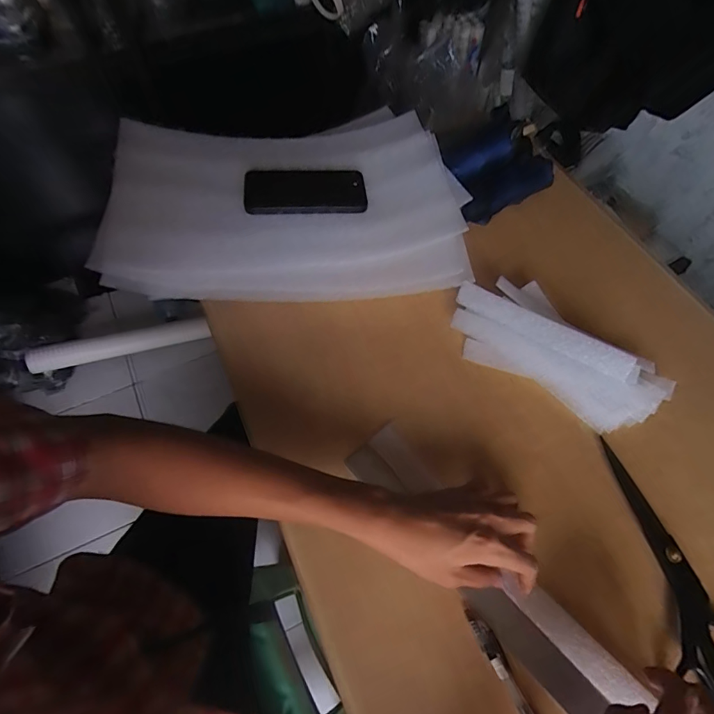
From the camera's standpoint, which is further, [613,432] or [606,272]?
[606,272]

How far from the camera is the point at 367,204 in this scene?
584 mm

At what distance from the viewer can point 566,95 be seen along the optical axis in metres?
1.092

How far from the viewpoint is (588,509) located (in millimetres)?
417

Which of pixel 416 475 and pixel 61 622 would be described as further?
pixel 416 475

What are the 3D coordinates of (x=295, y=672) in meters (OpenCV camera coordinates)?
(-0.081, 0.418, 0.577)

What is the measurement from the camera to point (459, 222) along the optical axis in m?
0.545

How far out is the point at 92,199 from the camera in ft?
4.499

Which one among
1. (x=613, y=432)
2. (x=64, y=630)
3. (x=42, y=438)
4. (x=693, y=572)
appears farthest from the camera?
(x=613, y=432)

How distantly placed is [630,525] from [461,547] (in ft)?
0.620

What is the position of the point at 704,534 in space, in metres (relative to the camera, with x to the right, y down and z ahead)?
(0.329, 0.168, 0.408)

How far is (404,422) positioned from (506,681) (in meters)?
0.236

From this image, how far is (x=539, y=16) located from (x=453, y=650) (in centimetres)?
132.2

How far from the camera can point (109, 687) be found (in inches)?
12.58

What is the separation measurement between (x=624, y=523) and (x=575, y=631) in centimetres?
10.9

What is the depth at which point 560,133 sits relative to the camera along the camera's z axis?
118.0 centimetres

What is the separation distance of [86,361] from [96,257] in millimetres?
959

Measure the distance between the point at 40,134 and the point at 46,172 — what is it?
14.4 cm

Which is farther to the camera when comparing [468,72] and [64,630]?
[468,72]

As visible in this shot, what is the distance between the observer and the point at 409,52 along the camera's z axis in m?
1.198

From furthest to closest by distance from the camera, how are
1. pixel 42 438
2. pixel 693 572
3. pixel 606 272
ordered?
pixel 606 272
pixel 693 572
pixel 42 438

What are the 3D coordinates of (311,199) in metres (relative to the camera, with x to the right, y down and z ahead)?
(-0.057, -0.200, 0.570)

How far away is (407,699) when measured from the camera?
1.116ft
